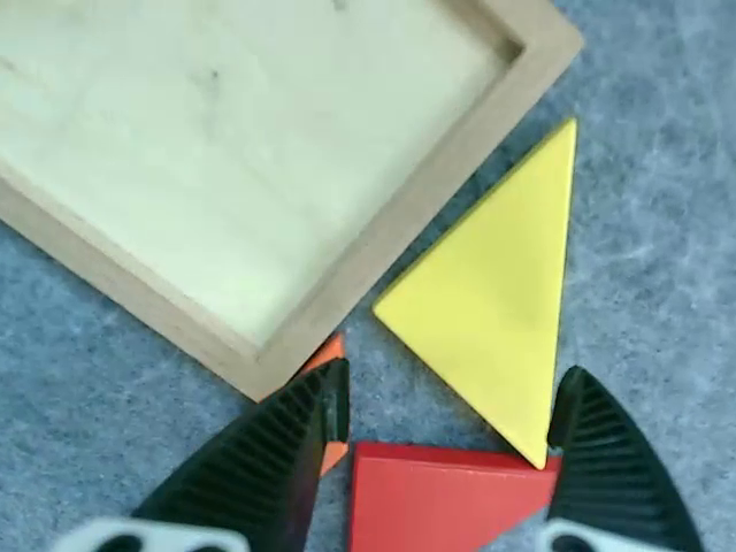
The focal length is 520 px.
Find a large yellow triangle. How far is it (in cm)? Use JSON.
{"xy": [474, 307], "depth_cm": 13.3}
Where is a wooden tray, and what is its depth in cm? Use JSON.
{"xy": [228, 161], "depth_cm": 12.8}
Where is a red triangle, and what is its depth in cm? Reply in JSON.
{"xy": [428, 499], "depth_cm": 14.9}
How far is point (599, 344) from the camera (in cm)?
14.5
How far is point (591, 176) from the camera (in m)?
0.132
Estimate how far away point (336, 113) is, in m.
0.125
